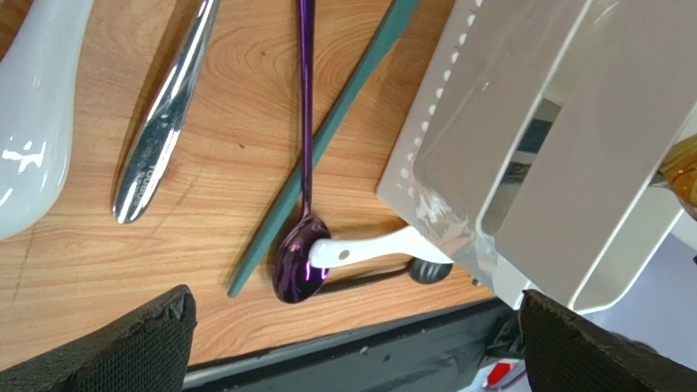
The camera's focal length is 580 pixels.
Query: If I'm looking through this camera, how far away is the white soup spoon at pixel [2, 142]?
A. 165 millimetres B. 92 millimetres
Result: A.
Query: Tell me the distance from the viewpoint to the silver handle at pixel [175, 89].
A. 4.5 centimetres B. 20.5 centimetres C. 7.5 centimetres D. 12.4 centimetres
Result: B.
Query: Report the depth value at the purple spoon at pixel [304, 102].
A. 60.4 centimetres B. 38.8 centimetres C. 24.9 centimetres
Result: C.
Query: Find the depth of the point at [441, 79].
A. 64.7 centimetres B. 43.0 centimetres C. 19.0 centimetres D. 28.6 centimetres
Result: D.
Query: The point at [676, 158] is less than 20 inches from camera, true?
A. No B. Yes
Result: B.
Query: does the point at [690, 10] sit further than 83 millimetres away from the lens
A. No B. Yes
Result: B.
